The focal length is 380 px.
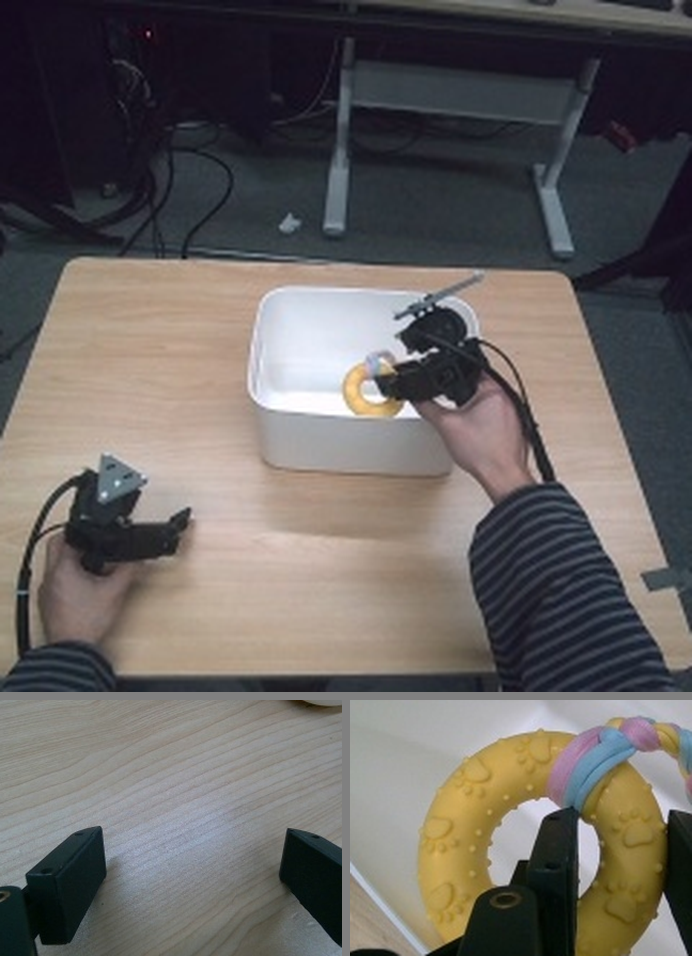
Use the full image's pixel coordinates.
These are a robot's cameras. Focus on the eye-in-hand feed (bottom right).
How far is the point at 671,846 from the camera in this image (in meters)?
0.09

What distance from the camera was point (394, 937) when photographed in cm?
26.5

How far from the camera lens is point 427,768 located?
24.8 centimetres

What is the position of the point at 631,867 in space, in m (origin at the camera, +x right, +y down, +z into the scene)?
(0.028, 0.010, 0.092)

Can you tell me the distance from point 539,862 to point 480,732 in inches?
8.03

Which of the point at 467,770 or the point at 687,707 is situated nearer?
the point at 467,770

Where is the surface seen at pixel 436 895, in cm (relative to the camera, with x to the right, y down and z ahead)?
(-2.1, 1.7, 10.1)

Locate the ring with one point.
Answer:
(459, 855)

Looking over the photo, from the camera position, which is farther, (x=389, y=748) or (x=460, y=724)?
(x=460, y=724)

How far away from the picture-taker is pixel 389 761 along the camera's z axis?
0.22 m

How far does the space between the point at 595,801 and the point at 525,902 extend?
3.9cm

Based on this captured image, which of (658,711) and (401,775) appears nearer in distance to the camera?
(401,775)

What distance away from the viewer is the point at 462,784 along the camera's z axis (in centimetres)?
10.5

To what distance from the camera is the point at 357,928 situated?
272 millimetres

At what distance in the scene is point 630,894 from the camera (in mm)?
91

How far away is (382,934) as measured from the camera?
0.876 feet

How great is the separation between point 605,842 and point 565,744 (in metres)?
0.03

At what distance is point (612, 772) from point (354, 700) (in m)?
0.15
